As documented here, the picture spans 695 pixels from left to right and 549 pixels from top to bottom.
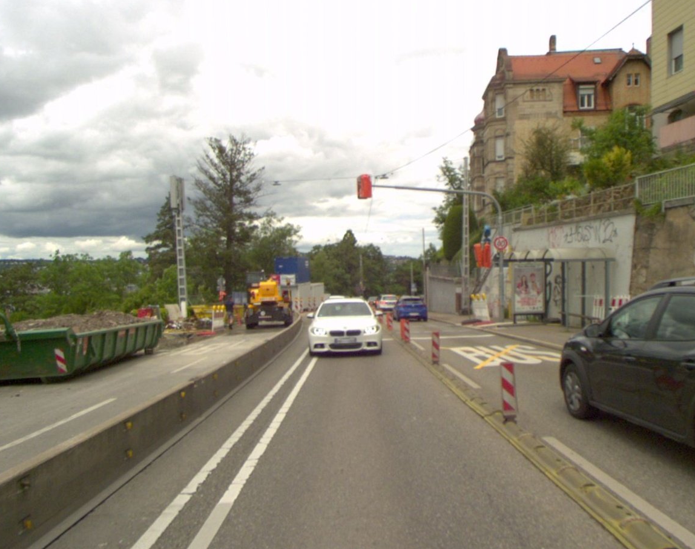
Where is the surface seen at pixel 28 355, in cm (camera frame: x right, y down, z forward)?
(-602, 153, 1053)

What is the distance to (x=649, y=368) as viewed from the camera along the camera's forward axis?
4.72 meters

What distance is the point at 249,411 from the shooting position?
8.05 m

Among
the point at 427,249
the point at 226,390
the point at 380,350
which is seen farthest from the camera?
the point at 427,249

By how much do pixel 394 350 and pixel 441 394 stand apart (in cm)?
712

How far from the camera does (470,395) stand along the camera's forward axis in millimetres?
8635

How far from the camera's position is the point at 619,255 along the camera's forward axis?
56.8ft

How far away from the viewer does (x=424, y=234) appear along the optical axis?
71185 mm

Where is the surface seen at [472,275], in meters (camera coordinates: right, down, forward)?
(8.52, 0.07, 37.27)

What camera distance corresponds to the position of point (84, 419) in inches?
317

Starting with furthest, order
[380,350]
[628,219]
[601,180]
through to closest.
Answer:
[601,180] → [628,219] → [380,350]

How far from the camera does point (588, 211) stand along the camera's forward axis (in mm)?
20672

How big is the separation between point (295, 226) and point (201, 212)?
1345 cm

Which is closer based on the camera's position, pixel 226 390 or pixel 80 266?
pixel 226 390

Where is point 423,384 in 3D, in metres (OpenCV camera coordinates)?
(1.40, 2.01, 9.95)

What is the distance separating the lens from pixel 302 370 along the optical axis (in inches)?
473

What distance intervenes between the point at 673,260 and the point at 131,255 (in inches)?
2567

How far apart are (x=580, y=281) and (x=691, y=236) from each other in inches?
220

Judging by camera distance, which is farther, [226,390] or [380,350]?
[380,350]

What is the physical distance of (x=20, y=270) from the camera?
72.8 m

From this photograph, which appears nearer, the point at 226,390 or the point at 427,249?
the point at 226,390

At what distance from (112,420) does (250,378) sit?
310 centimetres

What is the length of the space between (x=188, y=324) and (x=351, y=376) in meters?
19.4
